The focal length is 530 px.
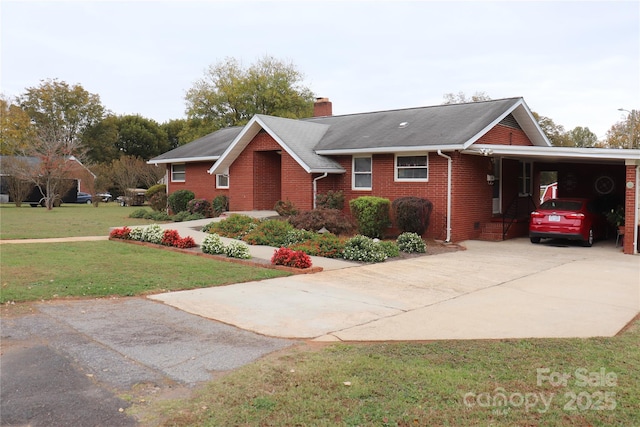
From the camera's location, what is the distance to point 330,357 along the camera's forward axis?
17.9 feet

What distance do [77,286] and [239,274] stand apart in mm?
2880

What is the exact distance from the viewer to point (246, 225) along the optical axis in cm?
1673

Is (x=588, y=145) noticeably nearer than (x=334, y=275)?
No

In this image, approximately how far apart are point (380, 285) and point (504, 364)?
4584mm

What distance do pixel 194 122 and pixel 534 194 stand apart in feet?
124

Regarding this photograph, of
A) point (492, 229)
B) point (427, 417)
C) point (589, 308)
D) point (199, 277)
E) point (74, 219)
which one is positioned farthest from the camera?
point (74, 219)

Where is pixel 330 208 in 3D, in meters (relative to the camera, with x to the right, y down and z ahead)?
(0.36, -0.17, 18.33)

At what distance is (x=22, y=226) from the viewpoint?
19781 mm

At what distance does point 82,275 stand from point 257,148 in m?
12.3

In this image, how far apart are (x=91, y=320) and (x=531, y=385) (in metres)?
5.36

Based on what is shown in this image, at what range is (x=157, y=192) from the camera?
28.2 metres

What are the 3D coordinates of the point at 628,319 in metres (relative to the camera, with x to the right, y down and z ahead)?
(4.20, 1.44, 7.26)

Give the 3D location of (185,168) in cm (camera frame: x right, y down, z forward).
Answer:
(-679, -227, 2691)

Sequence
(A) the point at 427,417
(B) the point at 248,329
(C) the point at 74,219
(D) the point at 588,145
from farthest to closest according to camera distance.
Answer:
(D) the point at 588,145 > (C) the point at 74,219 > (B) the point at 248,329 > (A) the point at 427,417

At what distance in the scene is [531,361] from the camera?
17.4ft

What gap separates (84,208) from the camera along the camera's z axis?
35812mm

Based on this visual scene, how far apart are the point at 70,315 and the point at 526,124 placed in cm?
1858

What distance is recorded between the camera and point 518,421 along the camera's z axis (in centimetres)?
401

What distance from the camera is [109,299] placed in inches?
324

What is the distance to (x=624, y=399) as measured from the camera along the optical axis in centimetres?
438

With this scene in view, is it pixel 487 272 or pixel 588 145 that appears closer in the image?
pixel 487 272

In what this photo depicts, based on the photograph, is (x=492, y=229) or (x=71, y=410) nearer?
(x=71, y=410)
